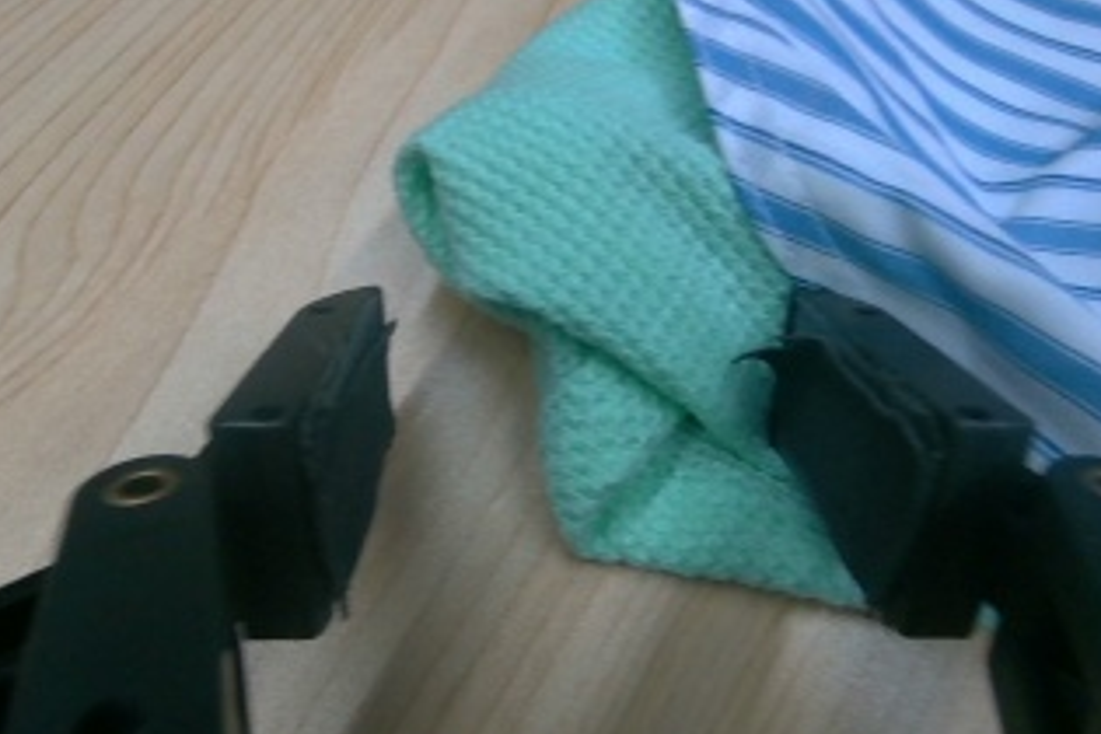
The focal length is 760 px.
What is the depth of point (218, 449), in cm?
6.9
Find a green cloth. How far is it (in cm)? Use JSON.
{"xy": [564, 193], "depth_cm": 9.1}
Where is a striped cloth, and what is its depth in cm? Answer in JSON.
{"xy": [990, 99], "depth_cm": 12.4}
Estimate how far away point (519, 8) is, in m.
0.149
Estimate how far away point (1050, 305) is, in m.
0.084
